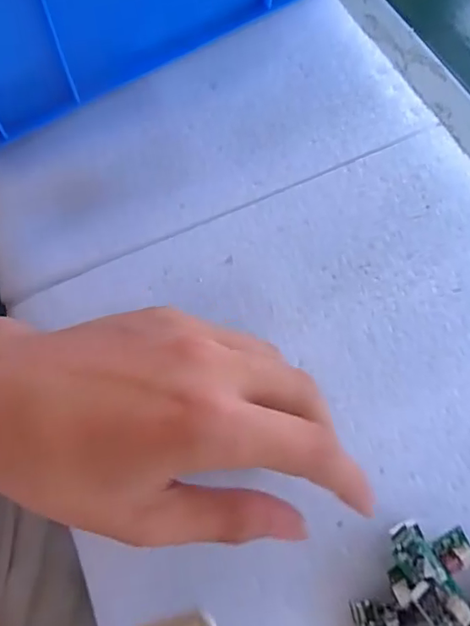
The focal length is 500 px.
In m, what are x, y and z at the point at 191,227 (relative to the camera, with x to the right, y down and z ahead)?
(-0.026, -0.051, 0.278)

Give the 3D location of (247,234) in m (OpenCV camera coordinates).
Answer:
(0.006, -0.047, 0.280)

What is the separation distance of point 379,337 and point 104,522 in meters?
0.160

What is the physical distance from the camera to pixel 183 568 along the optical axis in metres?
0.243

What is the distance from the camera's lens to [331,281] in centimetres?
27.7

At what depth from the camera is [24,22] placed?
21.9 cm

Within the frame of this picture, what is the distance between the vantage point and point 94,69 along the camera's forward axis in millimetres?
275

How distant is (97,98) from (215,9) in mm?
94

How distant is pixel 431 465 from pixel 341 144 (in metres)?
0.173

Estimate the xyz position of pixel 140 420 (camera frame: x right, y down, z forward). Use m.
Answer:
(-0.031, 0.032, 0.164)

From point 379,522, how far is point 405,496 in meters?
0.017

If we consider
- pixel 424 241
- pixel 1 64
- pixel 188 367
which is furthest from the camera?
pixel 424 241

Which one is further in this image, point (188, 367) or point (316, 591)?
point (316, 591)

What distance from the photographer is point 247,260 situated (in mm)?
276

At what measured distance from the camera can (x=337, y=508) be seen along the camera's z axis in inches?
9.92

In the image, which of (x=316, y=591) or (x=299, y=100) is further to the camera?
(x=299, y=100)

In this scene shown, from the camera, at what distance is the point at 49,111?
28.3 centimetres

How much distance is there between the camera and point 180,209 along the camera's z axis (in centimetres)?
28.1

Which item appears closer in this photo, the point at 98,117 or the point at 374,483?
the point at 374,483

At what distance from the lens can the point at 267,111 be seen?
0.301 m

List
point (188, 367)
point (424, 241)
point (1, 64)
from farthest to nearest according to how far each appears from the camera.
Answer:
point (424, 241) > point (1, 64) > point (188, 367)

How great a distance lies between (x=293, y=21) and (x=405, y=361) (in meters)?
0.230
